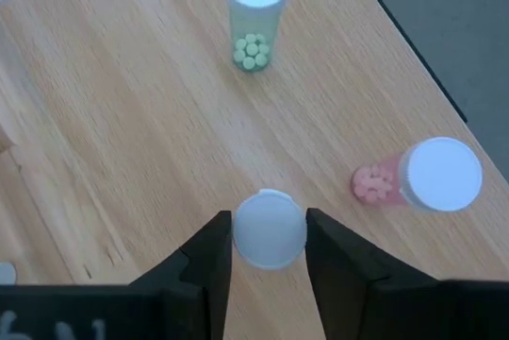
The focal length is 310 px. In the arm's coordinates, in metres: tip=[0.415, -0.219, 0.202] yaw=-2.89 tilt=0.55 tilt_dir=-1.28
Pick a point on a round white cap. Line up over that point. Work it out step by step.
Round white cap: at (1, 272)
Going straight down, the gripper lands at: (266, 223)
Gap right in the picture ≈ -0.241 m
Gap up in the picture ≈ -0.043 m
Picture right, in the arm's axes = (cos(yaw), sin(yaw)) = (cos(-2.89), sin(-2.89)) = (-0.969, -0.249)
Picture up, in the arm's axes = (-sin(yaw), cos(yaw)) = (0.249, -0.969)
Move = gap right · picture right + gap up · picture up = -0.241 · (-0.969, -0.249) + (-0.043) · (0.249, -0.969) = (0.223, 0.102) m
New position = tip + move = (0.415, -0.219) + (0.223, 0.102) = (0.638, -0.117) m
Length of the move = √(0.223² + 0.102²) = 0.245 m
Already lined up (within 0.02 m)? 0.245 ≥ 0.02, so no
